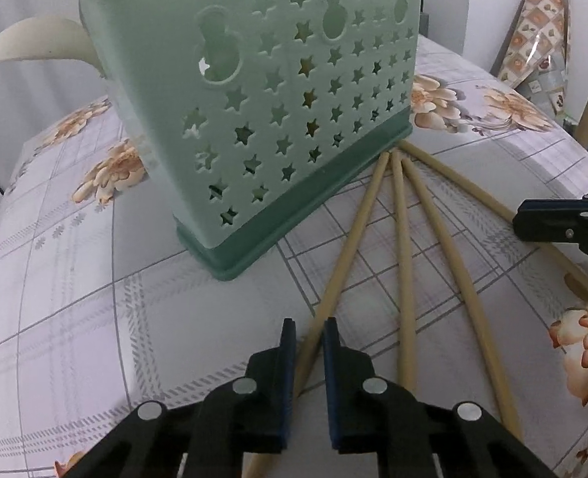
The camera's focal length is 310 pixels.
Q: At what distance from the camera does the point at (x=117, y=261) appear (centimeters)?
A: 17.2
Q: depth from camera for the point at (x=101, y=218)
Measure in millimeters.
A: 202
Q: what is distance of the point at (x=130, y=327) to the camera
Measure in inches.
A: 5.6
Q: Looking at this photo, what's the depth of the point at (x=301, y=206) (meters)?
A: 0.171
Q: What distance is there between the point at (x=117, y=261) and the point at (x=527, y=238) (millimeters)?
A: 250
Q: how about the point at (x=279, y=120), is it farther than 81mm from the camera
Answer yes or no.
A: Yes
